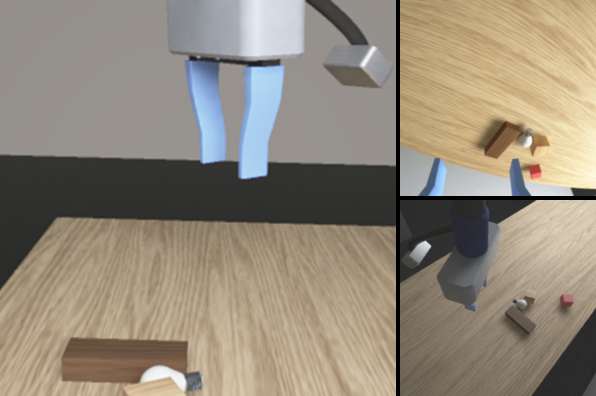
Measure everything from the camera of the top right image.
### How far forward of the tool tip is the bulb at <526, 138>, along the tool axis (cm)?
About 12.2 centimetres

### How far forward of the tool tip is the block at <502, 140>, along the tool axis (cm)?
About 12.4 centimetres

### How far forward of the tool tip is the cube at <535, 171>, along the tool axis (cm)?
About 11.4 centimetres

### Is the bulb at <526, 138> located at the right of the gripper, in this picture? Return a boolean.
True

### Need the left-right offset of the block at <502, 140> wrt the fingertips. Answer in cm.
Right by 3.9 centimetres

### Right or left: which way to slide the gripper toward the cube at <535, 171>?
Right

